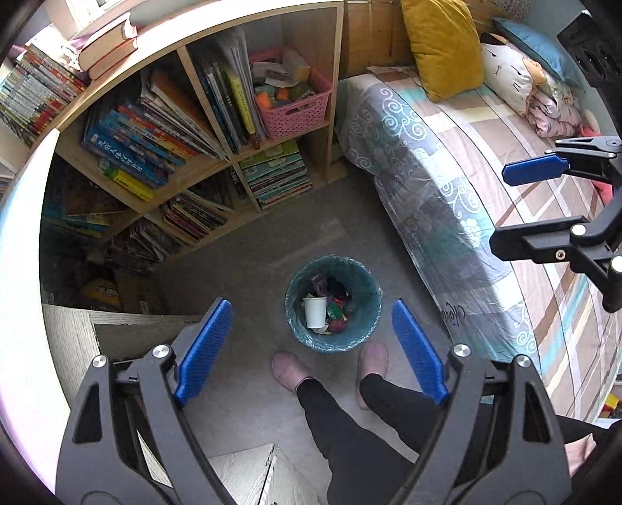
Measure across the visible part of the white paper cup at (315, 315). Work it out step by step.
Actual size: about 9.5 cm
Edges: (315, 297), (316, 328)
Size in the image = sqrt((316 - 315)^2 + (328 - 297)^2) = 31 px
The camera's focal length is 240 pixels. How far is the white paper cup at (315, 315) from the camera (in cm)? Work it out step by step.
Distance = focal length * actual size / size in the image = 240 * 9.5 / 31 = 73.5 cm
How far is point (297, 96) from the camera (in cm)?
52.3
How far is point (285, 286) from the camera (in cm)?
85.6
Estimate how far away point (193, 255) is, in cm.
87.7
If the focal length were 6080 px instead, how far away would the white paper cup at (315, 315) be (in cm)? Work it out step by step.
Distance = focal length * actual size / size in the image = 6080 * 9.5 / 31 = 1863.2 cm
